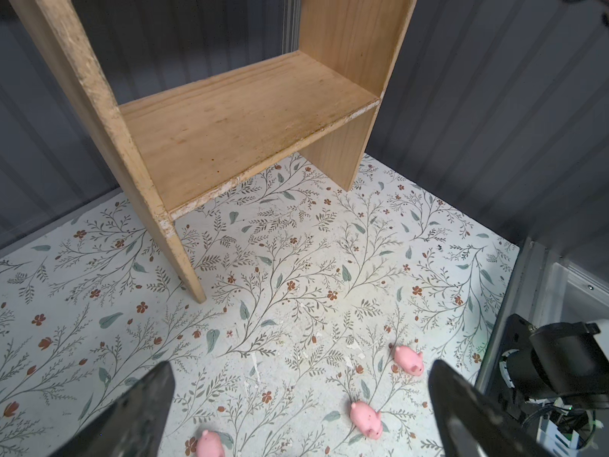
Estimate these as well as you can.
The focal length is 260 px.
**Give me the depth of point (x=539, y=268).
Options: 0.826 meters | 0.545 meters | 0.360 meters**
0.545 meters

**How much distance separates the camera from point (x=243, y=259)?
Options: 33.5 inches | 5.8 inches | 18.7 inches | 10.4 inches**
18.7 inches

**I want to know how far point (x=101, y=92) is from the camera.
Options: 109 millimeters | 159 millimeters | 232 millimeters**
159 millimeters

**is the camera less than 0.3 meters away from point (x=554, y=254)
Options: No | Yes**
No

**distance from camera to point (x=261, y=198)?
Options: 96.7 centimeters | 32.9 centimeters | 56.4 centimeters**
56.4 centimeters

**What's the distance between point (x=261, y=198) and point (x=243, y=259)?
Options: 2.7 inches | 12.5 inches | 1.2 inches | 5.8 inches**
5.8 inches

